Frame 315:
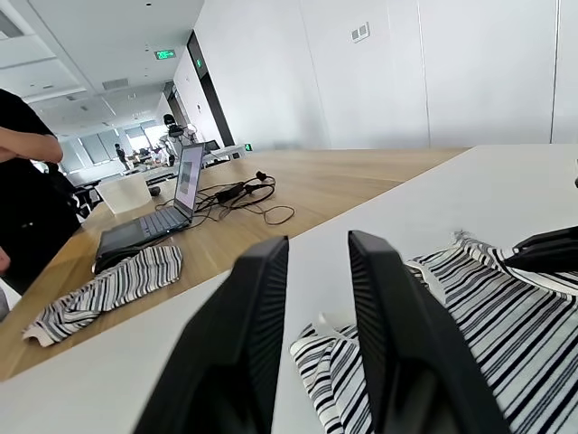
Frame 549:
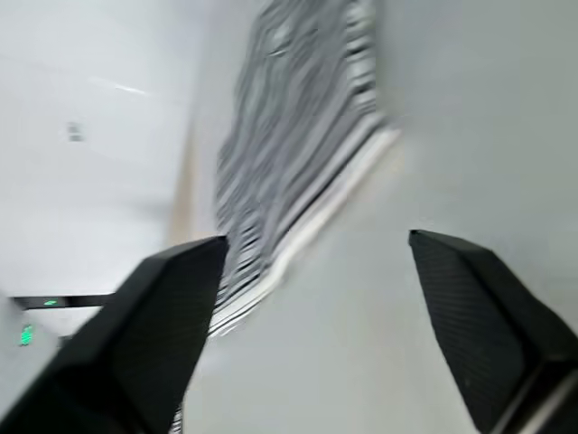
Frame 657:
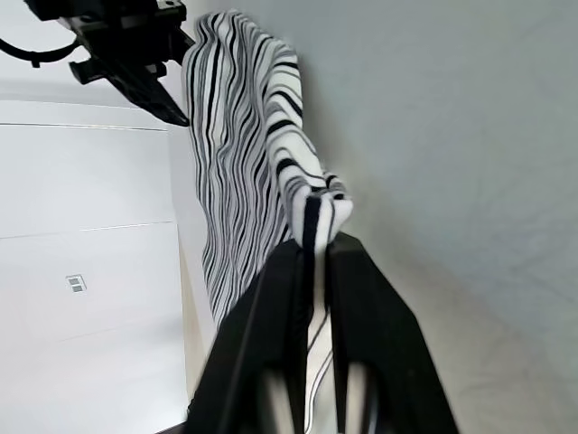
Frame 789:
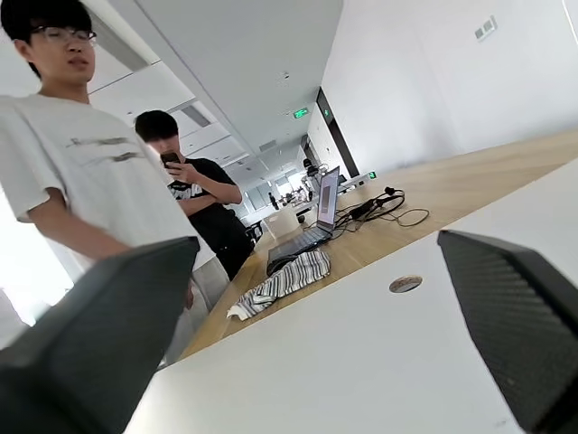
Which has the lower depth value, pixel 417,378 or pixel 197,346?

Pixel 417,378

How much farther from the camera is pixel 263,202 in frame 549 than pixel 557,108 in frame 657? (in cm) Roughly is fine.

21 centimeters

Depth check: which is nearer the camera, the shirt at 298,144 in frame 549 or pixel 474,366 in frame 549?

Pixel 474,366 in frame 549

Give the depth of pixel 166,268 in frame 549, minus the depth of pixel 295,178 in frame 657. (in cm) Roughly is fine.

-2 centimeters

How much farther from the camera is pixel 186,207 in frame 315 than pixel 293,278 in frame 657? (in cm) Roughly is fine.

86 centimeters

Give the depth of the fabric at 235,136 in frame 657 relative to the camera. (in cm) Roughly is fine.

Around 18 centimeters

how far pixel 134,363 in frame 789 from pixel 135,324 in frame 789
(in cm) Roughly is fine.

Around 1 centimeter

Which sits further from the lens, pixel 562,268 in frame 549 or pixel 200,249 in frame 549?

Pixel 562,268 in frame 549

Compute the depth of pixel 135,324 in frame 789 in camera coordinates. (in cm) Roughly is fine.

Around 6 centimeters

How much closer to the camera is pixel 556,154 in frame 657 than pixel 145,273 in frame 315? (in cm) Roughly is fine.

49 centimeters

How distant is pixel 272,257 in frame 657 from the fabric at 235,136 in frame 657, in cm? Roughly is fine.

Around 14 centimeters

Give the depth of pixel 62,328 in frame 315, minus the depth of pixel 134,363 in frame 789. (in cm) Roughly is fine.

40 centimeters

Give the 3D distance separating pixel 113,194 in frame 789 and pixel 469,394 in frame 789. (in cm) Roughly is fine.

Around 87 centimeters

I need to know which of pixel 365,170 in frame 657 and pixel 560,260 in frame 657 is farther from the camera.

Pixel 365,170 in frame 657

